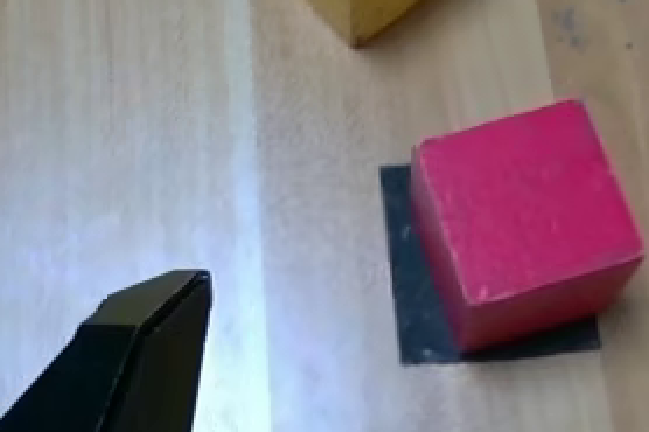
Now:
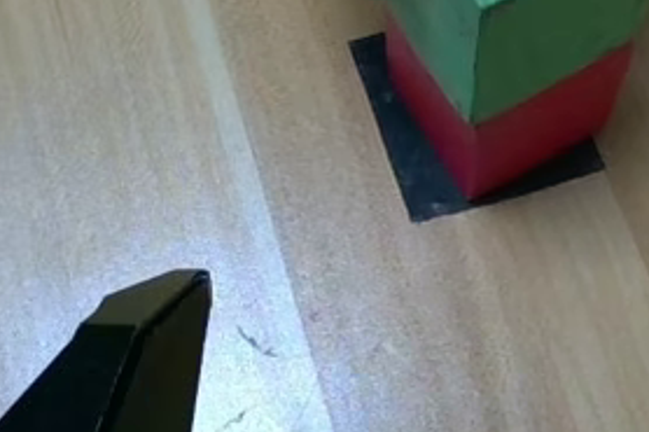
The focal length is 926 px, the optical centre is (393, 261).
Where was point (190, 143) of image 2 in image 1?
[205, 239]
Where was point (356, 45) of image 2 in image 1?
[386, 172]
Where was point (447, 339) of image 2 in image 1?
out of view
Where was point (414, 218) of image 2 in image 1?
[404, 360]
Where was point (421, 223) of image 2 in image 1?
[409, 366]
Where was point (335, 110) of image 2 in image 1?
[350, 234]
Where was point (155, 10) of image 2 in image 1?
[201, 97]
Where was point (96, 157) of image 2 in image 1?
[115, 235]
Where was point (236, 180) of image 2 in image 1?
[242, 286]
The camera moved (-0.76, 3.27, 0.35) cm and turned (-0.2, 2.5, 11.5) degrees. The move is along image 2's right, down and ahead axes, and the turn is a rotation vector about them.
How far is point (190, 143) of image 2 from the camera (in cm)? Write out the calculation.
Match in image 1: (205, 239)
Lens distortion: small
Corrected for the turn = (205, 239) rotated by (0.2, -2.5, -11.5) degrees = (162, 278)
Parallax in y = 278 - 143 = 135 px
Pixels from centre = 278 - 261 = 17 px
Depth = (focal length * move down - pixels from centre * move ahead) / parallax = (926 * 3.27 - 17 * 0.35) / 135 = (3028.02 - 5.95) / 135 = 3022.07 / 135 = 22.4 cm
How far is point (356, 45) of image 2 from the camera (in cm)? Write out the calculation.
Match in image 1: (386, 172)
Lens distortion: small
Corrected for the turn = (386, 172) rotated by (0.2, -2.5, -11.5) degrees = (328, 176)
Parallax in y = 176 - 45 = 131 px
Pixels from centre = 176 - 261 = -85 px
Depth = (focal length * move down - pixels from centre * move ahead) / parallax = (926 * 3.27 - (-85) * 0.35) / 131 = (3028.02 - (-29.75)) / 131 = 3057.77 / 131 = 23.3 cm
